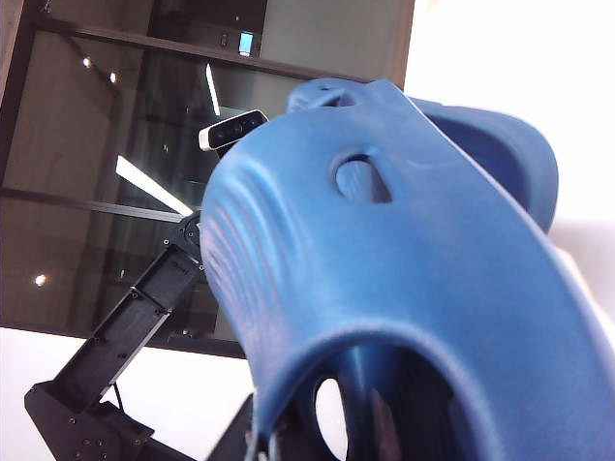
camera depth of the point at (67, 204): 2.754 m
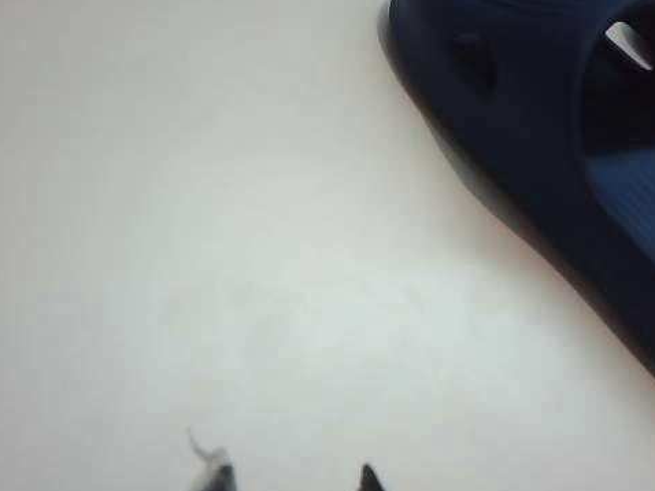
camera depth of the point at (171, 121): 0.254 m
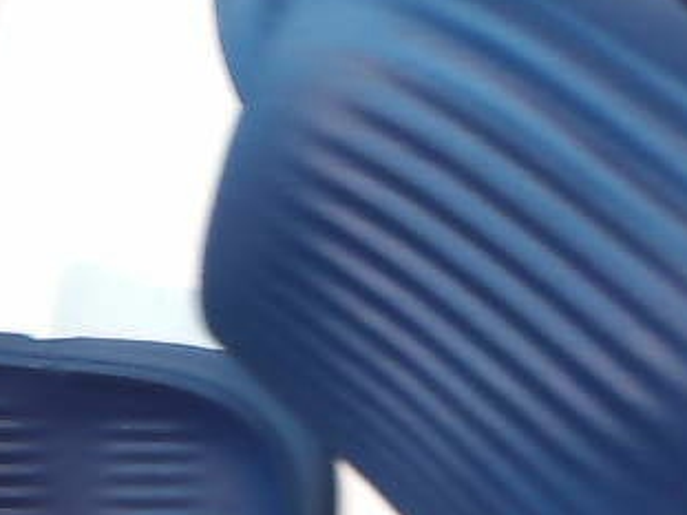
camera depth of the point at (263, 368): 0.160 m
